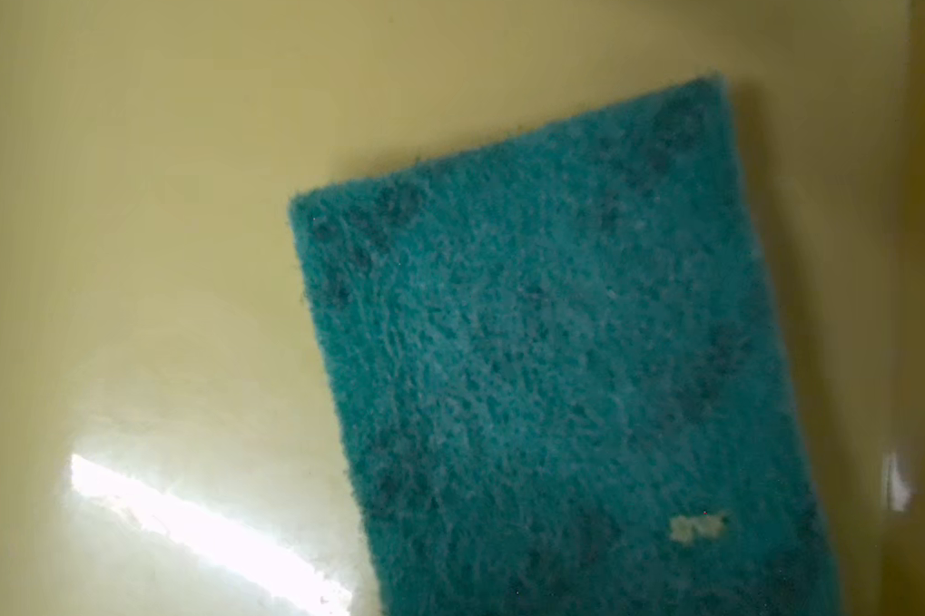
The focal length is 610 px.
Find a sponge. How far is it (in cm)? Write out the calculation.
Pixel: (565, 423)
Opposite edges: (375, 573), (810, 473)
Apparent span = sqrt((810 - 375)^2 + (573 - 473)^2) = 446 px
True span ≈ 6.7 cm
Distance = focal length * true span / apparent span = 610 * 6.7 / 446 = 9.2 cm
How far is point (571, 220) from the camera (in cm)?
9.2
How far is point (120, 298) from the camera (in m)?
0.123
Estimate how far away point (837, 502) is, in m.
0.111
